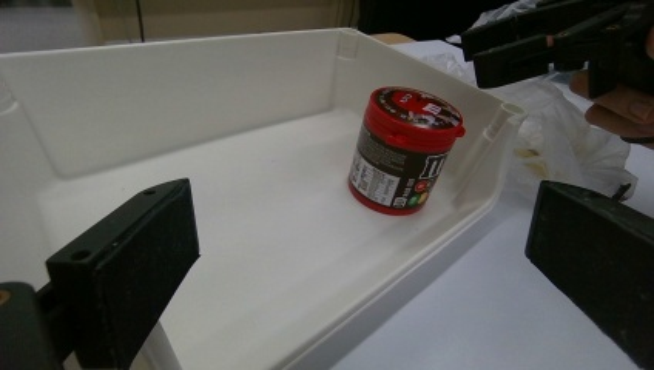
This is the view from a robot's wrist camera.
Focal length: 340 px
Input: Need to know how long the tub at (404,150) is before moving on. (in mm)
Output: 91 millimetres
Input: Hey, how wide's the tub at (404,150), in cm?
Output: 6.0 centimetres
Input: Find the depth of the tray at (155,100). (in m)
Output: 0.243 metres
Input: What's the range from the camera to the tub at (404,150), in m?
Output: 0.214 metres
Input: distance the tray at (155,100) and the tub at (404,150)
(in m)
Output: 0.182 metres
